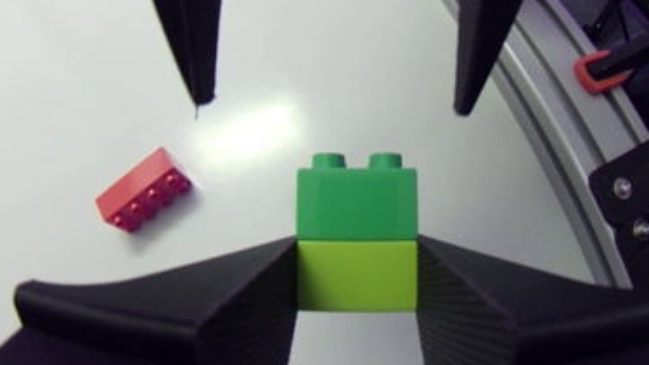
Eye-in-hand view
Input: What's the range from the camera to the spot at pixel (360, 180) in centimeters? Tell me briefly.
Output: About 10.7 centimeters from the camera.
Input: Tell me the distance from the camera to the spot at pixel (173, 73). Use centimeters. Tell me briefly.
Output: 30.3 centimeters.
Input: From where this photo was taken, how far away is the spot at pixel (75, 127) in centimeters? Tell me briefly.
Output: 29.5 centimeters from the camera.
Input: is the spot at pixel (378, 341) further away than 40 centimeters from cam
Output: no
